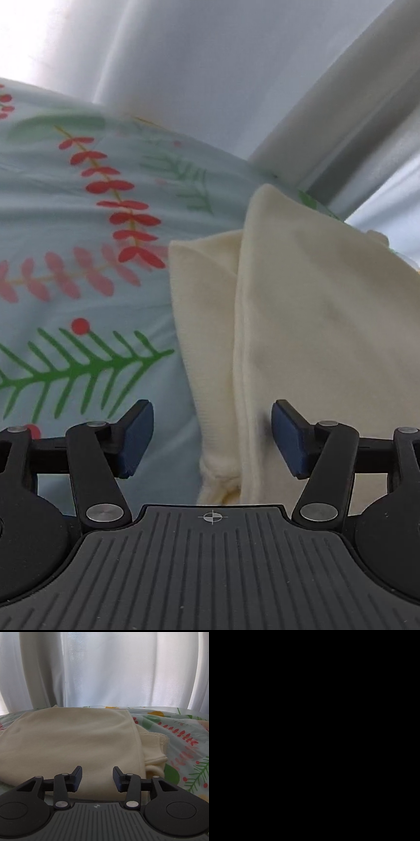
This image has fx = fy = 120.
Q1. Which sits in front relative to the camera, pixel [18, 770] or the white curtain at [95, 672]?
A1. pixel [18, 770]

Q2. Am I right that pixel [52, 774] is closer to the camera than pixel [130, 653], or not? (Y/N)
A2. Y

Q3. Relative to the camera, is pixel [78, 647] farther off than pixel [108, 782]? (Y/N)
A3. Y

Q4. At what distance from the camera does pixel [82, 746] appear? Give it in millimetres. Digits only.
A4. 234

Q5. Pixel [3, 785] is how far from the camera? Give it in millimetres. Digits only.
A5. 162

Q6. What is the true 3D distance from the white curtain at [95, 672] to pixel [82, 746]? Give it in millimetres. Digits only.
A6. 285

